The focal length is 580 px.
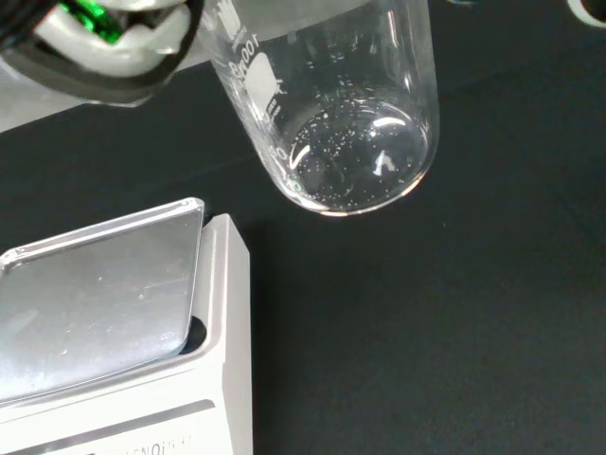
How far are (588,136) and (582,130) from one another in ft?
0.036

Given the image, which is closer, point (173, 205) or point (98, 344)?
point (98, 344)

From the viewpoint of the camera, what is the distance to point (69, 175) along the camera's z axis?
2.405 ft

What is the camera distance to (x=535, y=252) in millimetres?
415

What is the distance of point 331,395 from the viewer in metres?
0.376

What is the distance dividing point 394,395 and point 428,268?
10.9 cm

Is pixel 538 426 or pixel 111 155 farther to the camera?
pixel 111 155

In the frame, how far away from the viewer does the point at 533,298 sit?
0.387m

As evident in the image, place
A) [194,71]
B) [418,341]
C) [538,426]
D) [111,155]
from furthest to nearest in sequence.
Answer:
[194,71] → [111,155] → [418,341] → [538,426]

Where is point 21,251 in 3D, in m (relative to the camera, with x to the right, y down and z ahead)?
(-0.233, 0.019, 0.479)

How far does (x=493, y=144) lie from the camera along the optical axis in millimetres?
523

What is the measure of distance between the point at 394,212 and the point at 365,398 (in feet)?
0.587

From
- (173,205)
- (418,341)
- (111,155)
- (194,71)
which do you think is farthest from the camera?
(194,71)

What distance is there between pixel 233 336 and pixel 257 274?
105mm

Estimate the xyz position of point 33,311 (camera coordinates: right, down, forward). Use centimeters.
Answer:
(-19.5, 6.0, 41.9)

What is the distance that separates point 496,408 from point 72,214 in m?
0.504

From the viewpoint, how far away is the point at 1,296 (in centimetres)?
44.6

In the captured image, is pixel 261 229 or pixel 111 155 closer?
pixel 261 229

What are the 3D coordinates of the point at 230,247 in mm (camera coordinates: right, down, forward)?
(-58, 15, 447)

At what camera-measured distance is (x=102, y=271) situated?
432 millimetres

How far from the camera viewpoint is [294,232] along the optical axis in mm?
513

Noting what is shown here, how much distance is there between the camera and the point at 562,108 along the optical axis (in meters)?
0.533

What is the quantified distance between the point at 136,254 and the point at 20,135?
56.9 centimetres
